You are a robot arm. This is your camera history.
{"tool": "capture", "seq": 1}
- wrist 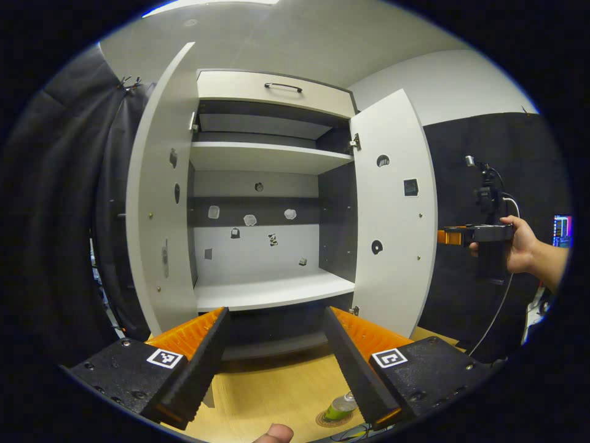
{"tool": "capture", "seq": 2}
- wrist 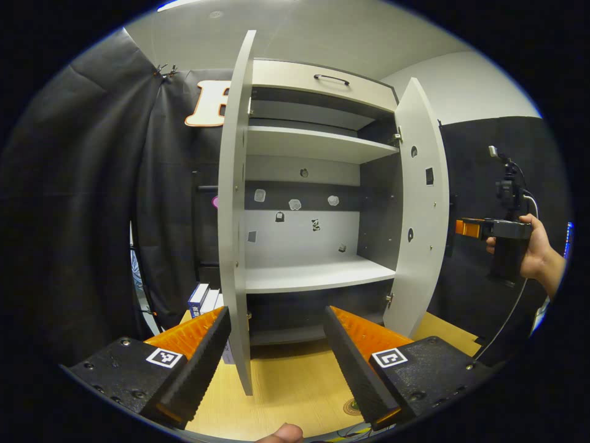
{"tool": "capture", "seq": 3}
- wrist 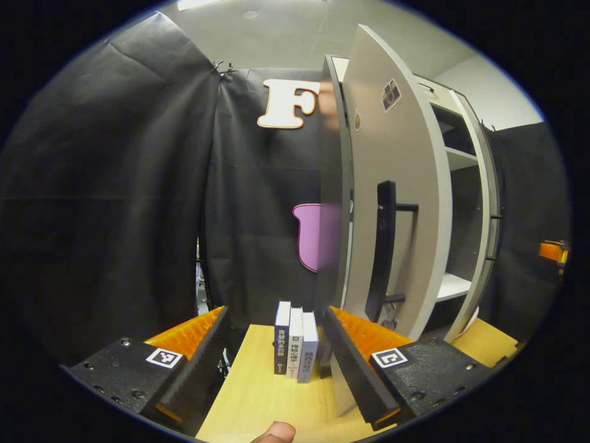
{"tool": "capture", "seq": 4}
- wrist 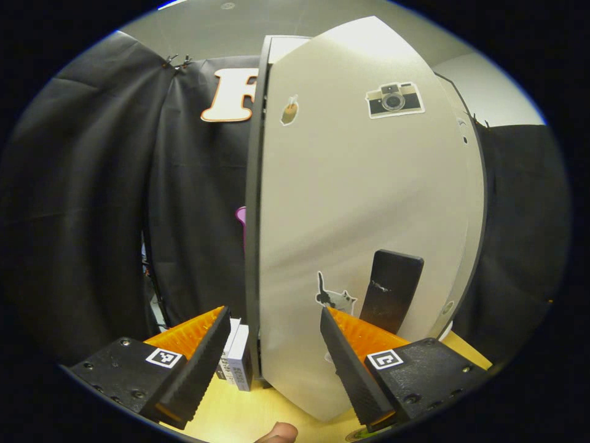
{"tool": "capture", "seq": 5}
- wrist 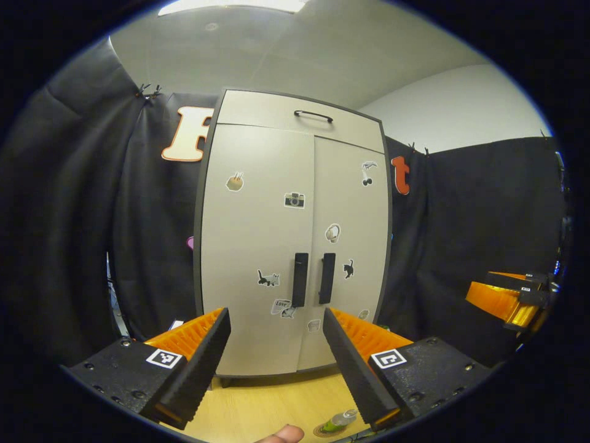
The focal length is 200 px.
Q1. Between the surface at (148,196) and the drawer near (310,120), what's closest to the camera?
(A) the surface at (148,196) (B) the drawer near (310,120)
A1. (B) the drawer near (310,120)

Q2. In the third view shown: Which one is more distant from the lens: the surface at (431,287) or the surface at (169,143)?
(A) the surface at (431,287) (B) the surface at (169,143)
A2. (B) the surface at (169,143)

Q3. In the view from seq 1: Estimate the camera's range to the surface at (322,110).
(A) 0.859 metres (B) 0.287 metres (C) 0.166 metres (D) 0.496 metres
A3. (D) 0.496 metres

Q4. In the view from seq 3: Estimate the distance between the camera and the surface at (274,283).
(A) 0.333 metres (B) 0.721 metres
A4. (B) 0.721 metres

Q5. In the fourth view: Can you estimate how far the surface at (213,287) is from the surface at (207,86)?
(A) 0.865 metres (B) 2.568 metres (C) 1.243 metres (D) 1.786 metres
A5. (A) 0.865 metres

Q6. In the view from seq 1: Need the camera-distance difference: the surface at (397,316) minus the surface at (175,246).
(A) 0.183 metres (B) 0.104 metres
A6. (B) 0.104 metres

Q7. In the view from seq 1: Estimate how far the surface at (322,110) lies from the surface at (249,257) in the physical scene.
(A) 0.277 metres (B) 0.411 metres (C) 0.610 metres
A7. (C) 0.610 metres

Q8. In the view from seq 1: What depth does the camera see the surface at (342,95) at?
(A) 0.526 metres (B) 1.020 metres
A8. (A) 0.526 metres

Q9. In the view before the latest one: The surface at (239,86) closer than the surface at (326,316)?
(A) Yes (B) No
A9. (B) No

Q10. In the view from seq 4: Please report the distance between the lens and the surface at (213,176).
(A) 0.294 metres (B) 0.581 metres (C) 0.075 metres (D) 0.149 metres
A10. (B) 0.581 metres

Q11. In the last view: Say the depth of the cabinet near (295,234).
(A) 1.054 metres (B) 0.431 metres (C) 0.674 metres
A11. (B) 0.431 metres

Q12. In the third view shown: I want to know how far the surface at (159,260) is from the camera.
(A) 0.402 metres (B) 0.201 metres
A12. (A) 0.402 metres

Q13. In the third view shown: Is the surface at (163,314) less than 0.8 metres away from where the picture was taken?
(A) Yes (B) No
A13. (A) Yes

